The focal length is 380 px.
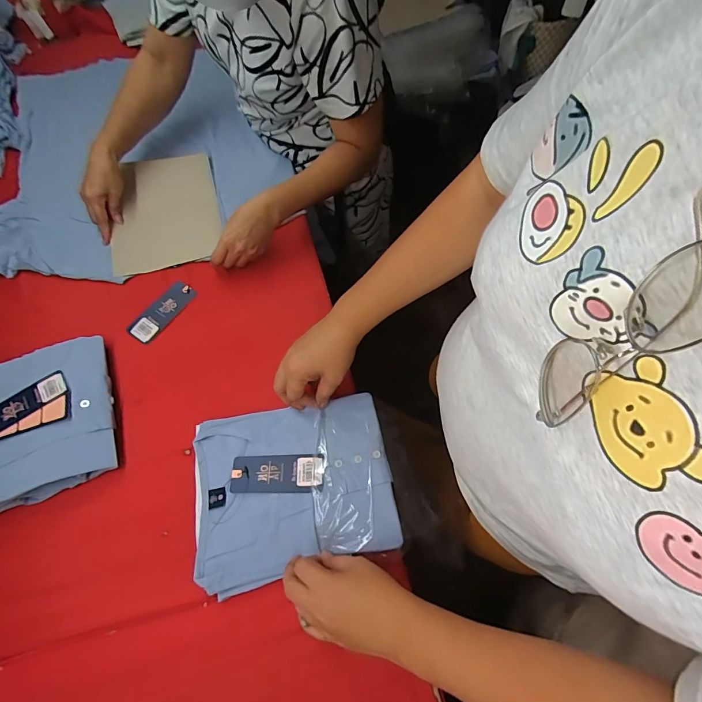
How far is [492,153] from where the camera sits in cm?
35.2

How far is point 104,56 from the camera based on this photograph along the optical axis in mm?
969

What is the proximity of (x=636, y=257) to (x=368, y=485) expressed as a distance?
39.8 centimetres

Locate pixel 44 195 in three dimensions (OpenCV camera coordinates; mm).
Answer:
(-620, -316, 777)

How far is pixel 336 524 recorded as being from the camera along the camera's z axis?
0.48 metres

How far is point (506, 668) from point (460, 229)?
405 millimetres

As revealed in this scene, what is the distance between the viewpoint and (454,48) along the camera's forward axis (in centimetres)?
106.5

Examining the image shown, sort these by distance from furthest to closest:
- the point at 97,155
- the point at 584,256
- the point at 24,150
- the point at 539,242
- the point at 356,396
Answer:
the point at 24,150, the point at 97,155, the point at 356,396, the point at 539,242, the point at 584,256

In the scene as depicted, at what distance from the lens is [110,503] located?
20.55 inches

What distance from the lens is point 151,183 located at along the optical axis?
2.446ft

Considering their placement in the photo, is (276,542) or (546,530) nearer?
(546,530)

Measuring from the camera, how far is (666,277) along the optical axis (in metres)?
0.17

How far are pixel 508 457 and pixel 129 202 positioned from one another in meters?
0.78

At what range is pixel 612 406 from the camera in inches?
7.79

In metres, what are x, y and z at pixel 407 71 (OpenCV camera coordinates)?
(0.151, -0.748, 1.029)

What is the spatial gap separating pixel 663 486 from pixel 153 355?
629 mm

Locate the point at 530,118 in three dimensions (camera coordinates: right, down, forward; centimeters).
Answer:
(14.2, -18.4, 30.4)

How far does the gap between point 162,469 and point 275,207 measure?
1.430 feet

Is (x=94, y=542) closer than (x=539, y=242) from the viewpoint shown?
No

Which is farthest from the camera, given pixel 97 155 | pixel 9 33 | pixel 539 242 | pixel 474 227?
pixel 9 33

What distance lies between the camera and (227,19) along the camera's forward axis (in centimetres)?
58.3

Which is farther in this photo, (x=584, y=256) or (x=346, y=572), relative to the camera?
(x=346, y=572)

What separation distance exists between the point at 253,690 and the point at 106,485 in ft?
1.04
